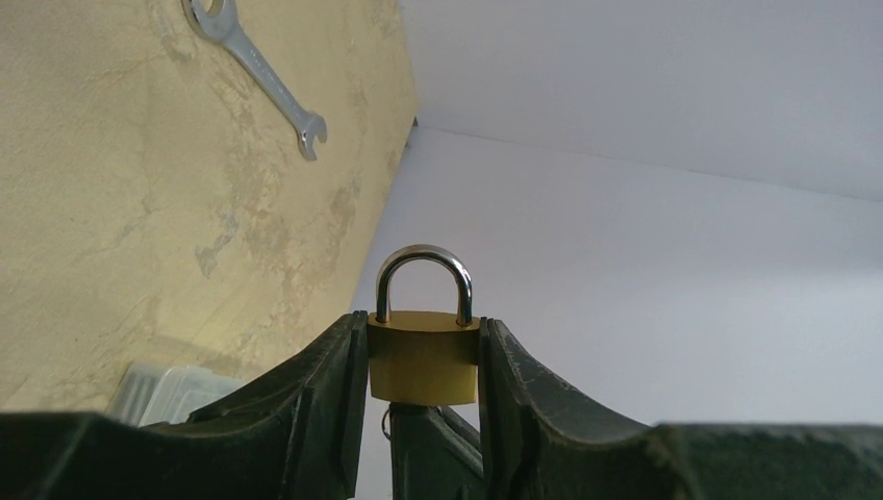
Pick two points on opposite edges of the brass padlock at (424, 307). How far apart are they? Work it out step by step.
Actual size ~ 5.2 cm
Edge pixels: (420, 404), (427, 245)
Apparent size = sqrt((427 - 420)**2 + (404 - 245)**2) = 159 px
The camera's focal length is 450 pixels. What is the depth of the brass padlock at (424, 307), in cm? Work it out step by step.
Depth = focal length * actual size / apparent size = 450 * 5.2 / 159 = 14.7 cm
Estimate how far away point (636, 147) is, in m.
0.80
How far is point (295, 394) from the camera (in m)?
0.08
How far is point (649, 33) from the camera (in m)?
0.59
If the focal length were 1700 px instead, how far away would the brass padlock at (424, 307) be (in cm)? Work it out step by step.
Depth = focal length * actual size / apparent size = 1700 * 5.2 / 159 = 55.6 cm
